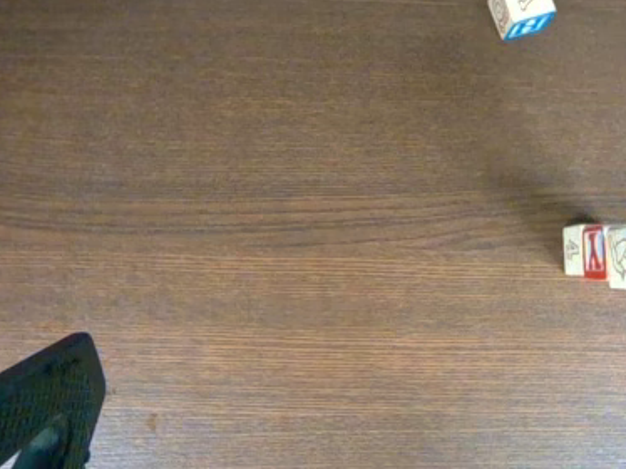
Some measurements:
**Say whether the arm needs to shift left or right to align with the block at (521, 0). Answer in a sentence.**
The answer is right.

**How much more forward travel do the fingers need to be level with the block at (521, 0)? Roughly is fine. Tell me briefly.**
About 29 cm.

**To point directly at the block at (521, 0), which way does the arm need to shift in the wrist camera view, upward or downward? Answer in a sentence.**
Head up to aim at the block at (521, 0).

